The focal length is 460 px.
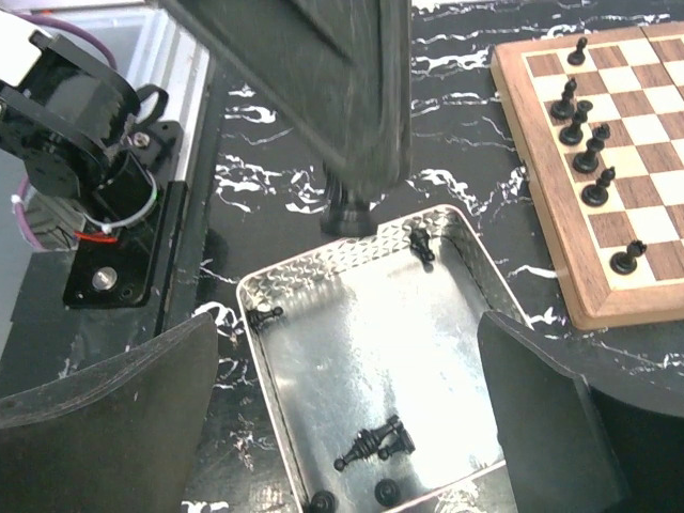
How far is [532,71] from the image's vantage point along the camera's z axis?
1.405 ft

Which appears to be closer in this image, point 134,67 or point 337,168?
point 337,168

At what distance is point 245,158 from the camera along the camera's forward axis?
1.454 feet

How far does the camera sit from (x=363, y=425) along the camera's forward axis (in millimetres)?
313

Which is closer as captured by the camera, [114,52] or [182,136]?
[182,136]

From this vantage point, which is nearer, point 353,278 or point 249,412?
point 249,412

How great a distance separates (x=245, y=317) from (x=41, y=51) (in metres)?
0.218

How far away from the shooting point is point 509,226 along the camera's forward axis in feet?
1.248

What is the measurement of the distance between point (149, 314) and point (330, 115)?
310 mm

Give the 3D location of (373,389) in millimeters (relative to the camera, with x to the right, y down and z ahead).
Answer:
(22, 93, 324)

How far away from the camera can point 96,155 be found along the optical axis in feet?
1.053

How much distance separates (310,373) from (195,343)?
217mm

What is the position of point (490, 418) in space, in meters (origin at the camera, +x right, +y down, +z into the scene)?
(0.100, 0.109, 0.307)

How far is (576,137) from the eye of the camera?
37.9cm

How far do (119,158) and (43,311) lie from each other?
14.3cm

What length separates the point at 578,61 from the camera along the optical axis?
424 mm

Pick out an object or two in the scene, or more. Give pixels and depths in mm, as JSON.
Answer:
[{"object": "silver tin", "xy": [270, 289], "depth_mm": 349}]

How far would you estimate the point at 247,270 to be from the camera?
1.262ft
